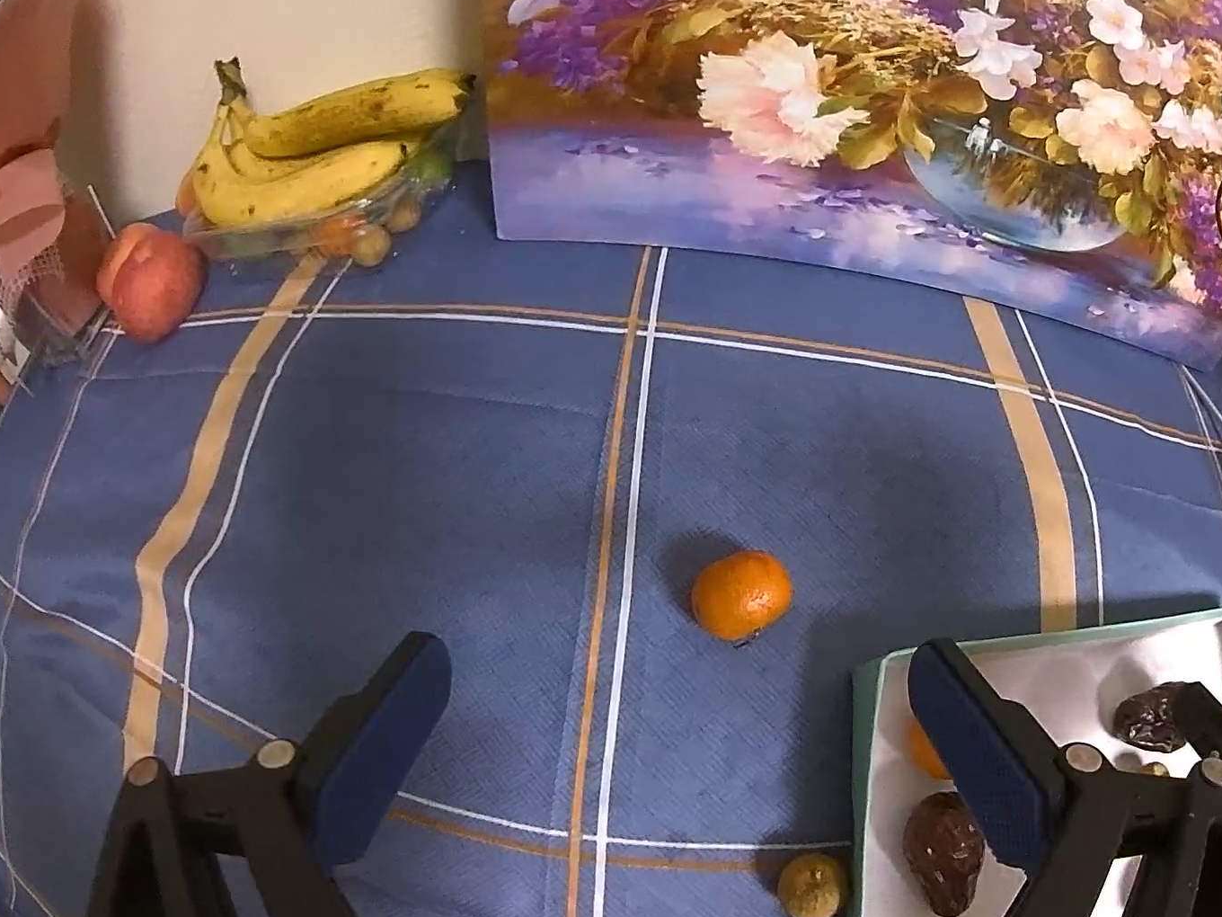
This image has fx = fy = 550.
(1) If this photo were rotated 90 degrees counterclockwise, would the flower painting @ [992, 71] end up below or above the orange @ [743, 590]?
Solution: Above
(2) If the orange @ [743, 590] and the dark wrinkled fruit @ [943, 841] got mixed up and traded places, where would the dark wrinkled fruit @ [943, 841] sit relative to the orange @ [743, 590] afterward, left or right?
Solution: Left
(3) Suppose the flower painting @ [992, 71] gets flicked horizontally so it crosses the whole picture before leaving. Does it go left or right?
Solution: Left
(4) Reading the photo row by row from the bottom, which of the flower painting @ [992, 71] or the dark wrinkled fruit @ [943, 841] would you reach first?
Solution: The dark wrinkled fruit
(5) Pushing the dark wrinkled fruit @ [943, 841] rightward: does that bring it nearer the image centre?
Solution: No
